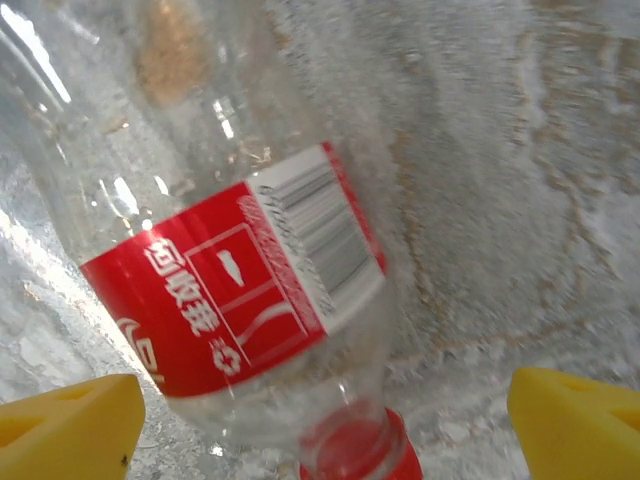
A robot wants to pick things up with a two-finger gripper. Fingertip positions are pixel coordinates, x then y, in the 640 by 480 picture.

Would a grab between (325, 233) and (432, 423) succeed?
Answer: No

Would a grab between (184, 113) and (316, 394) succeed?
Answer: Yes

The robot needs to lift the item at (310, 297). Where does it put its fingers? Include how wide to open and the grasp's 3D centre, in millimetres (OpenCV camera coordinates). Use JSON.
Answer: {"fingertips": [[198, 147], [315, 362]], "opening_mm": 60, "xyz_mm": [-15, 5, 94]}

